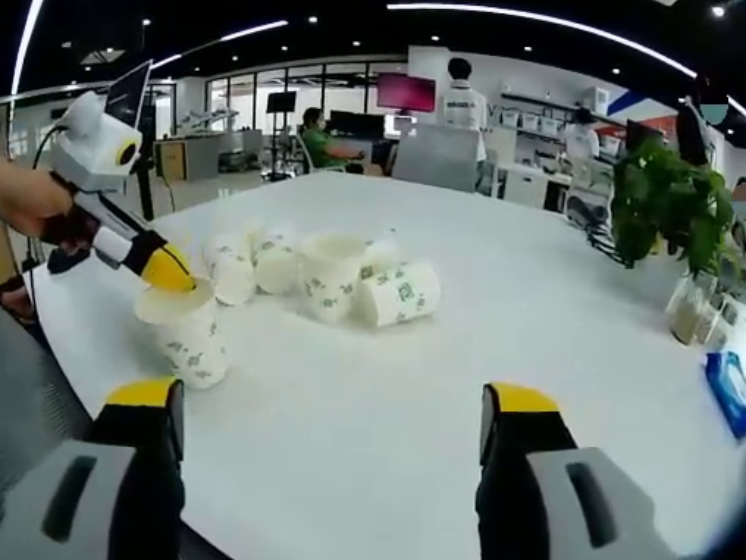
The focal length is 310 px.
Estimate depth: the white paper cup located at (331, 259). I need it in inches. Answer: 12.3 in
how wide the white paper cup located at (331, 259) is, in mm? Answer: 62 mm
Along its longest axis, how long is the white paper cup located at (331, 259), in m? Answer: 0.101 m
